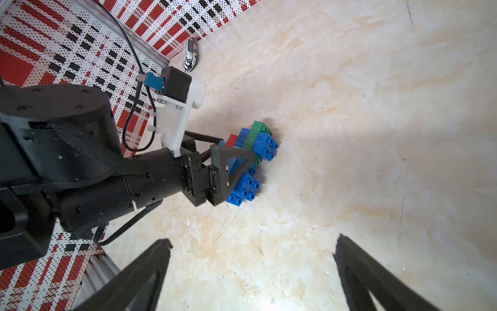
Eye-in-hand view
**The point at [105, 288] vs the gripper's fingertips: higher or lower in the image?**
The point at [105, 288] is lower in the image.

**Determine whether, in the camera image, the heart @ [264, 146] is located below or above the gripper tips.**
The heart @ [264, 146] appears above the gripper tips in the camera image.

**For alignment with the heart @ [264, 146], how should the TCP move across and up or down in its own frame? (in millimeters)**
Move the gripper 20 millimeters right and 23 millimeters down.

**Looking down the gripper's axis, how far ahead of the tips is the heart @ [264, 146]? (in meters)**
0.181 meters along the approach axis.

